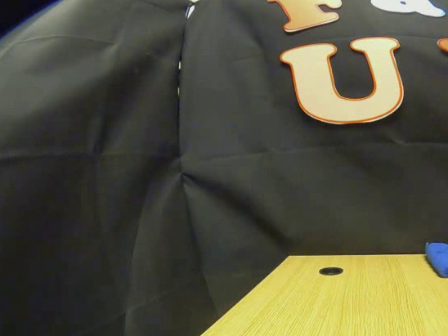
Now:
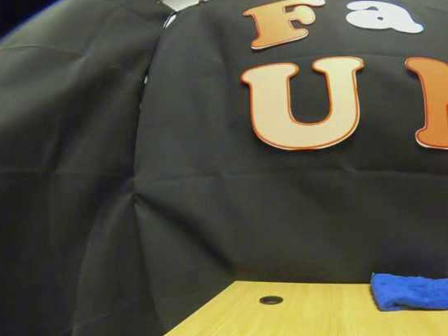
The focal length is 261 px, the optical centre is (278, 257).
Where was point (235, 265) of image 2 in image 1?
[290, 239]
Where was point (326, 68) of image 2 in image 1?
[364, 47]
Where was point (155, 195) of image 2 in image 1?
[204, 174]
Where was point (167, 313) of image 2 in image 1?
[220, 294]
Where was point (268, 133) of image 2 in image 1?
[315, 109]
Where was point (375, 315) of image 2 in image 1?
[437, 282]
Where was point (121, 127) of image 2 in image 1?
[163, 109]
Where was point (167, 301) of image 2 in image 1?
[220, 280]
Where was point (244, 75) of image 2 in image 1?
[283, 56]
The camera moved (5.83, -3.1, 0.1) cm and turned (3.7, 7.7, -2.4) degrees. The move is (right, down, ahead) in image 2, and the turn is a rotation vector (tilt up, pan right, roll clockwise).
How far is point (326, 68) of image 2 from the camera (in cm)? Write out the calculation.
Same point in image 1: (364, 47)
Lens distortion: too large to triangulate
Depth ≈ 49.7 cm
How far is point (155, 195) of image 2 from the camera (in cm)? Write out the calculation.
Same point in image 1: (204, 174)
Lens distortion: too large to triangulate
Depth ≈ 64.1 cm
